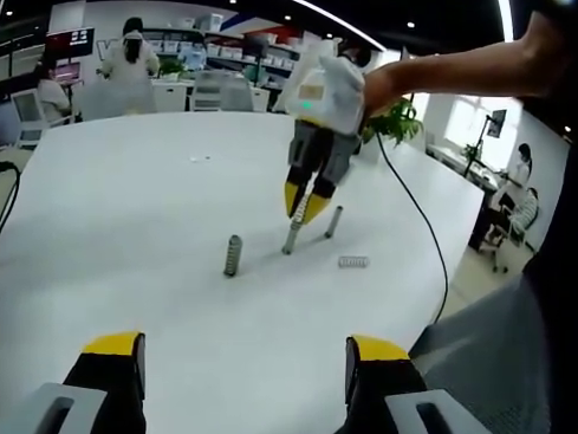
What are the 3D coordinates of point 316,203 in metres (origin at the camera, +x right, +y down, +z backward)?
(0.034, -0.016, -0.308)

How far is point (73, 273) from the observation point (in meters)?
0.217

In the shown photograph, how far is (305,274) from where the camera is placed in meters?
0.337

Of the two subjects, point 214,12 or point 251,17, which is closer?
point 214,12

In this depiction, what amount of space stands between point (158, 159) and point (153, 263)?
36.0cm

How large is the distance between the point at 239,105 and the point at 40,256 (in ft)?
8.615

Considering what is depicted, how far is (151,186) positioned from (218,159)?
21.6 cm

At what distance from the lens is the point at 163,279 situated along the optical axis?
0.264 m

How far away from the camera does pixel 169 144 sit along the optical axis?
0.631 m

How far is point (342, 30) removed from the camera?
191.53 inches

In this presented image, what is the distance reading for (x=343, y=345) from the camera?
253 millimetres

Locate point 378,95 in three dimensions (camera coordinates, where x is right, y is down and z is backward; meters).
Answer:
(0.114, -0.146, -0.265)

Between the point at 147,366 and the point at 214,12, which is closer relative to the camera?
the point at 147,366

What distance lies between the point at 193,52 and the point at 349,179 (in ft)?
15.961

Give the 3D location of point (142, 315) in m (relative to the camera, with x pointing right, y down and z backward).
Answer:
(-0.151, 0.104, -0.215)

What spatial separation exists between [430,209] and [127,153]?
899mm

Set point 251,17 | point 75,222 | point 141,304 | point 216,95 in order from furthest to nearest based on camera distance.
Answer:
point 251,17
point 216,95
point 75,222
point 141,304

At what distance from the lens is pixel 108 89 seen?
89.8 centimetres

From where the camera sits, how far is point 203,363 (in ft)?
0.643

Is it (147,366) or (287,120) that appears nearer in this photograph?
(147,366)

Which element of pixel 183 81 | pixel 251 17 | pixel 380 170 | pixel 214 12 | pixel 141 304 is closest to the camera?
pixel 141 304

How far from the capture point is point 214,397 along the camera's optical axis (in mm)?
171

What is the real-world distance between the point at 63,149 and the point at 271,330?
74.7 cm
